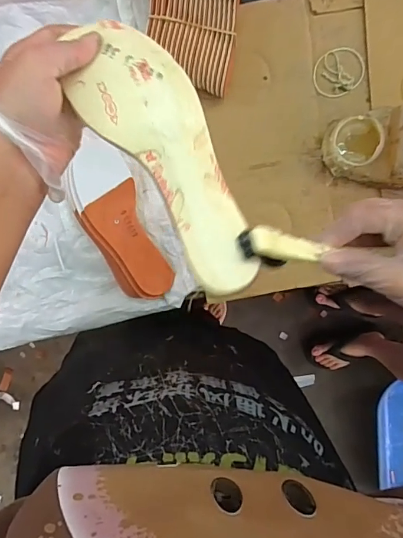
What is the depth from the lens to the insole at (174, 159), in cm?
32.2
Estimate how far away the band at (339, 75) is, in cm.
64.6
